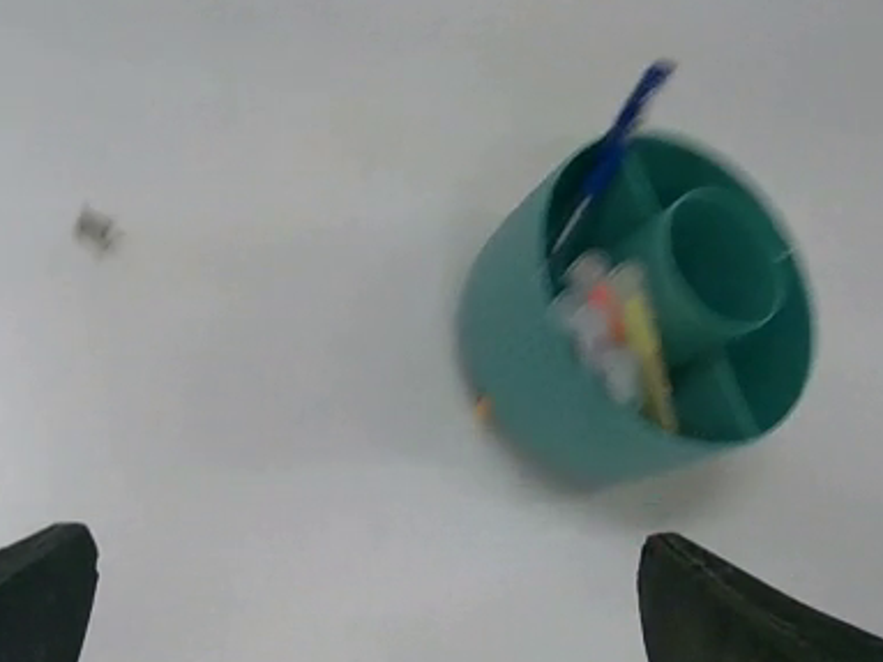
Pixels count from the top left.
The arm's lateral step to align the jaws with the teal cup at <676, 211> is 4.7 in to the right.
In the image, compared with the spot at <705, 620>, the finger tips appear higher.
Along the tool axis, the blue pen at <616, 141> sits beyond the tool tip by 10.2 in.
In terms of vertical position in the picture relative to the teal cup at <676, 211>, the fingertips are further down.
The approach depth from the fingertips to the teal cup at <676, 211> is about 8.9 in.
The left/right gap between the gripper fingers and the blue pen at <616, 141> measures 3.9 in to the right.
